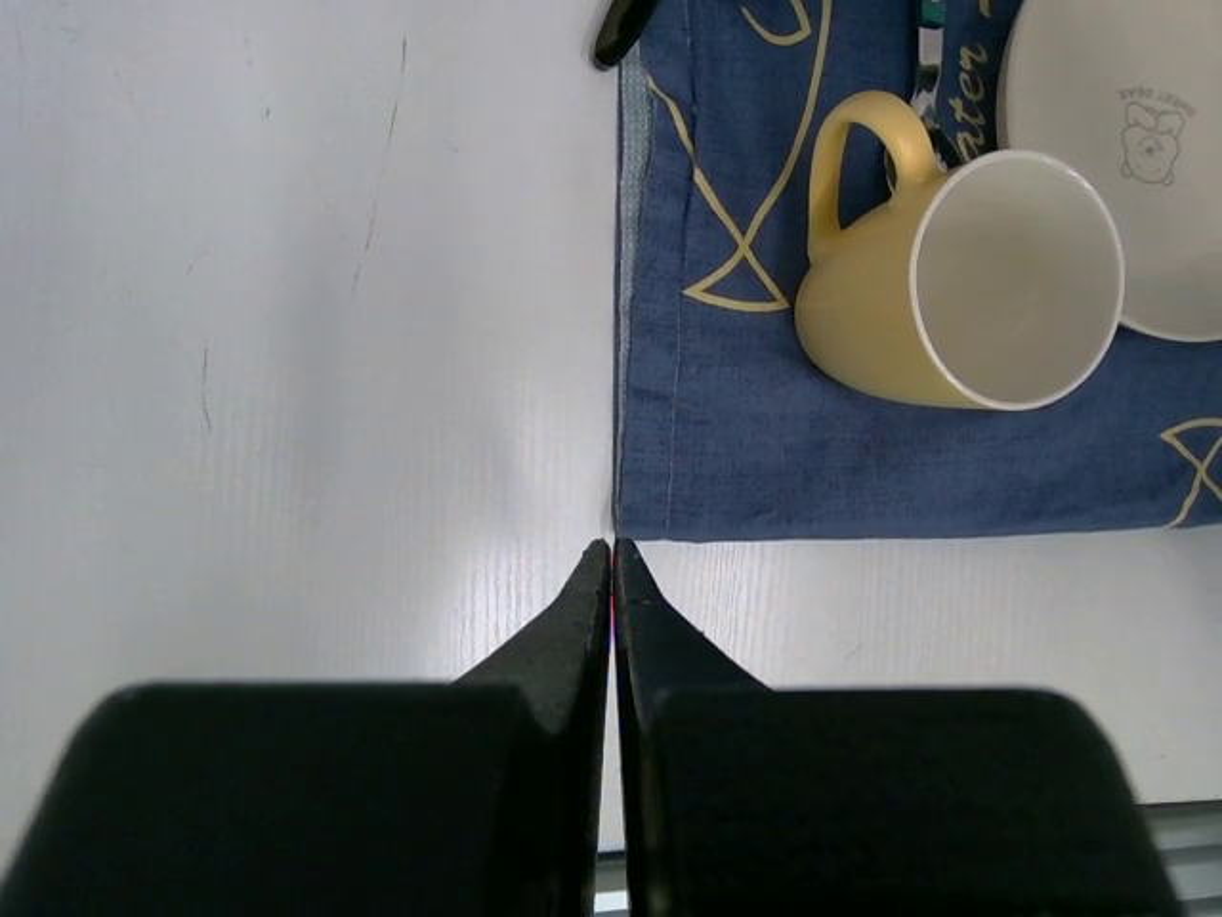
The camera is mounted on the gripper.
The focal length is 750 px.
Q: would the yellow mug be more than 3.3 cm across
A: Yes
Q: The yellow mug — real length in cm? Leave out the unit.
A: 10.9
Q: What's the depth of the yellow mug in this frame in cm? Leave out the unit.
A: 28.5
